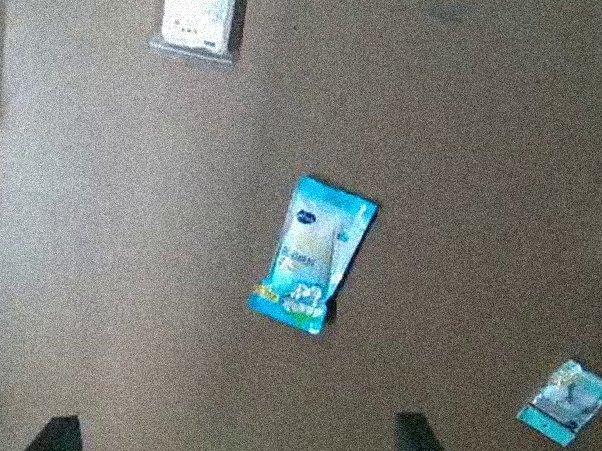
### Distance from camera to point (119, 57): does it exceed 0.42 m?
Yes

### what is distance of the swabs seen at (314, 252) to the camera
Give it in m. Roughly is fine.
The z-distance from the camera to the swabs seen at (314, 252) is 0.64 m.

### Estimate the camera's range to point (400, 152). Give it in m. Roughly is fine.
Seen from the camera, point (400, 152) lies at a depth of 0.62 m.

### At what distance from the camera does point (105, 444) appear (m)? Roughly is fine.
Measured from the camera, point (105, 444) is 0.73 m away.

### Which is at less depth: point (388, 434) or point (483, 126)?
Comparing point (388, 434) with point (483, 126), the nearer to the camera is point (483, 126).

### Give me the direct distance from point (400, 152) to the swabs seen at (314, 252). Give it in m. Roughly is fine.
From point (400, 152) to the swabs seen at (314, 252) it is 0.15 m.

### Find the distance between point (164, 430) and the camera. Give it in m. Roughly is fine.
The distance between the camera and point (164, 430) comes out to 0.72 m.

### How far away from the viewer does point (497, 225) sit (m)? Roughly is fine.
From where the picture was taken, point (497, 225) is about 0.63 m away.

